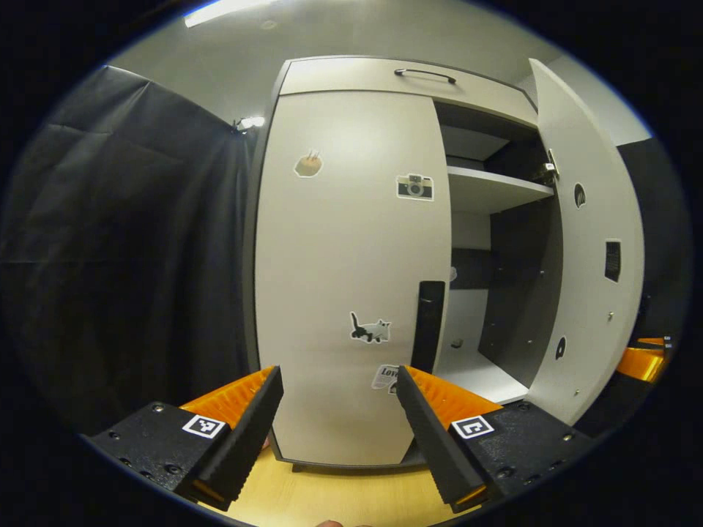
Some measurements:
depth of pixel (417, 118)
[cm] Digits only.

27.2

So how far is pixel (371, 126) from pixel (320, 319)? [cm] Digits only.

30.4

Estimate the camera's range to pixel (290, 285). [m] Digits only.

0.282

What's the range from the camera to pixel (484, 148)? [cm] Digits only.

45.5

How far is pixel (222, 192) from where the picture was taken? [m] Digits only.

0.821

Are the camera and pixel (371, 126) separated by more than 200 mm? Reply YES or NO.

YES.

